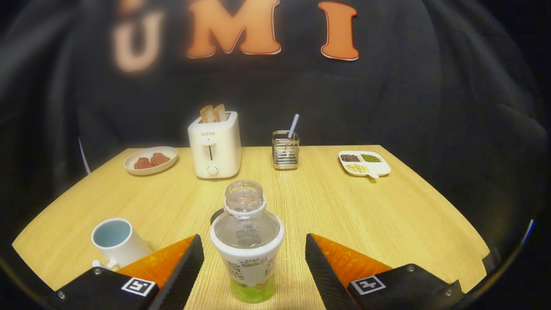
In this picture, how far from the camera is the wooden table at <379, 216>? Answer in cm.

36.2 centimeters

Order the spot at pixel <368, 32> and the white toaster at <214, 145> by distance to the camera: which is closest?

The white toaster at <214, 145>

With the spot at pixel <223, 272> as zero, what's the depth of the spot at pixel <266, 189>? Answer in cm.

22.2 centimeters

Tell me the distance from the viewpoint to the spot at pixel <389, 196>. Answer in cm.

41.8 centimeters

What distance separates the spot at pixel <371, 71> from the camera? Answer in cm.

64.4 centimeters

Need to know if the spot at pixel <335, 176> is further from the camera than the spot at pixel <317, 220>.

Yes

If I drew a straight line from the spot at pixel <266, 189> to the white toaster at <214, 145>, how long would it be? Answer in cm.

17.3 centimeters

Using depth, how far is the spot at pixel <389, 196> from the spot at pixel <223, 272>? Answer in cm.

39.7 centimeters

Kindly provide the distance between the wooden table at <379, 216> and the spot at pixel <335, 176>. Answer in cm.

18.3 centimeters

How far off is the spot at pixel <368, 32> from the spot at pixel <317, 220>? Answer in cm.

76.9 centimeters

